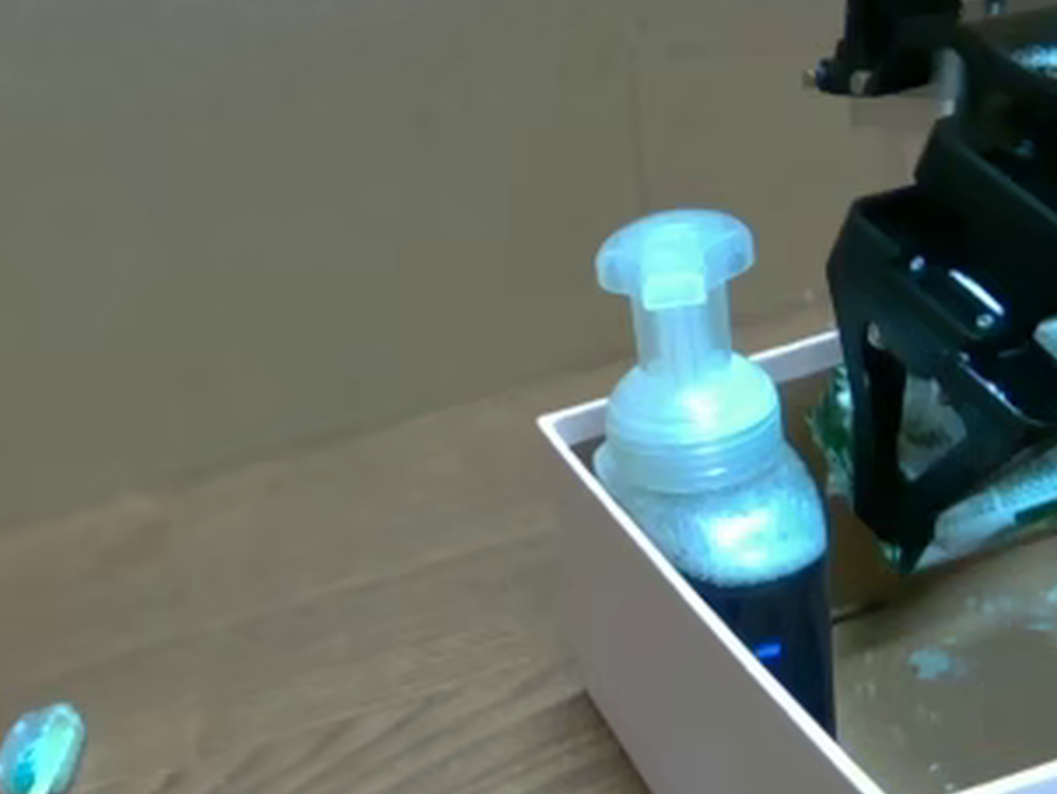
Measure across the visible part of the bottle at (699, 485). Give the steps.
Actual size ≈ 4.4 cm
Edges: (623, 506), (799, 459)
Apparent size = √((799 - 623)² + (506 - 459)²) = 182 px
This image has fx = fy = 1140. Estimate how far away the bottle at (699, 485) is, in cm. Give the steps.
Distance from the camera = focal length · actual size / apparent size = 1140 · 4.4 / 182 = 27.6 cm
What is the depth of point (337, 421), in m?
0.616
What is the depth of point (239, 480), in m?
0.604
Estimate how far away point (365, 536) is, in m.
0.520
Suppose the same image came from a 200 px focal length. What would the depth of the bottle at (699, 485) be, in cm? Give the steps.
Distance from the camera = focal length · actual size / apparent size = 200 · 4.4 / 182 = 4.8 cm
